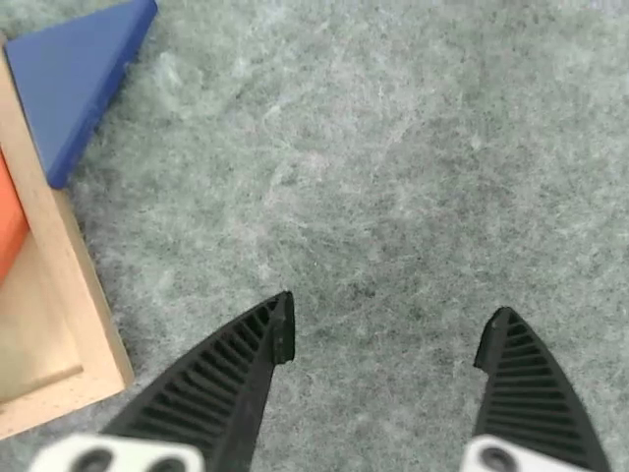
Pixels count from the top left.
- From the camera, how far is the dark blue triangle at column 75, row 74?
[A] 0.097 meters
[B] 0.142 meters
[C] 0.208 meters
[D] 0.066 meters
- [B]
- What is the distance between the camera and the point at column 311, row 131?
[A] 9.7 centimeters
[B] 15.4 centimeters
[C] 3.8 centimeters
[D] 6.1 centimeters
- [B]
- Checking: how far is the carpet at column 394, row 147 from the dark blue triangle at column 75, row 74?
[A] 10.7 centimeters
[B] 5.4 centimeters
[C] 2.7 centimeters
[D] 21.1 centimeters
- [A]
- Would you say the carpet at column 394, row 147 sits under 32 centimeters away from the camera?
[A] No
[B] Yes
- [B]
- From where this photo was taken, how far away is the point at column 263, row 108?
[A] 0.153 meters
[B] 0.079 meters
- [A]
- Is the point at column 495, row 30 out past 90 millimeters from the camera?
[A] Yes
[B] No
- [A]
